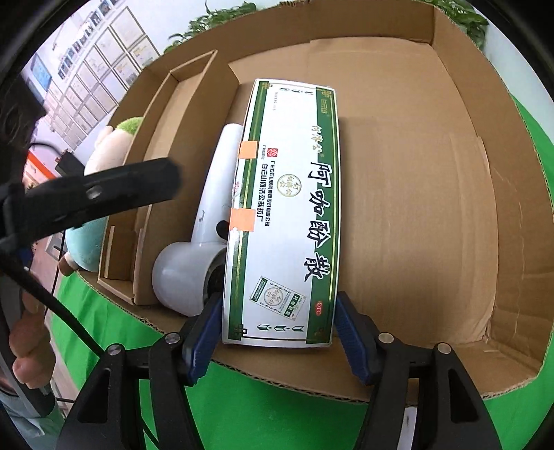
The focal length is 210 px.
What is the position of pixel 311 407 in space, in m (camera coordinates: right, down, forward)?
(0.025, 0.125, 0.117)

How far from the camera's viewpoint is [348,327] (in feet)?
0.258

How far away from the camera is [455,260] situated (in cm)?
10.7

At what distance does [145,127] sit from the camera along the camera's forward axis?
0.182 meters

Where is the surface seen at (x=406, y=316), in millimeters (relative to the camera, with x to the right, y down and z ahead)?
(85, 52, 115)

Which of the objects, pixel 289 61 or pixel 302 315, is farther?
pixel 289 61

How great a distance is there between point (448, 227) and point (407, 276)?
0.047 m

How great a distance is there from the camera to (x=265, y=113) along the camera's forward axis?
10.6 centimetres

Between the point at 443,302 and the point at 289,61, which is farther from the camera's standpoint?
the point at 289,61

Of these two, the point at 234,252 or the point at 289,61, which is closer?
the point at 234,252

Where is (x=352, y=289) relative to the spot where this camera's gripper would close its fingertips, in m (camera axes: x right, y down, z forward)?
(0.048, -0.003, 0.002)

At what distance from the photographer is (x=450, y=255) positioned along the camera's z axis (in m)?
0.109

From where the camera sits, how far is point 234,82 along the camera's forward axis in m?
0.197

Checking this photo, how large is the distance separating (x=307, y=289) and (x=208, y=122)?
0.573ft

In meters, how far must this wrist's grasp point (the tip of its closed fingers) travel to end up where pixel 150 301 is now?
0.097

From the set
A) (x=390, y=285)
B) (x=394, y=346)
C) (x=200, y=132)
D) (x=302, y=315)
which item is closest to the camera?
(x=394, y=346)

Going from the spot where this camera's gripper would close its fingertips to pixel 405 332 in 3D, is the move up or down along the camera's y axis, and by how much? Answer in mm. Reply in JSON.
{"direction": "down", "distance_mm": 26}

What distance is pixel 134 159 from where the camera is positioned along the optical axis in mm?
179

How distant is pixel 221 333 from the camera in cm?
9.1

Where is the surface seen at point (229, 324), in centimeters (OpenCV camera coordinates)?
(-2.3, 4.0, 9.1)

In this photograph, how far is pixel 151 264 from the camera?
0.436 feet

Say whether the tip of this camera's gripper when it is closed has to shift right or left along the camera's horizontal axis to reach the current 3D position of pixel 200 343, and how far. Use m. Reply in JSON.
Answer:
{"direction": "left", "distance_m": 0.029}

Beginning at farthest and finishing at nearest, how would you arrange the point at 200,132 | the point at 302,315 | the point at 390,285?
the point at 200,132 > the point at 390,285 > the point at 302,315

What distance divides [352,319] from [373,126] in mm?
148

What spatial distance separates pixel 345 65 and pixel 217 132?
156 mm

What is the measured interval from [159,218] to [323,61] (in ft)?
0.769

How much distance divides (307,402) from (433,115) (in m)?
0.256
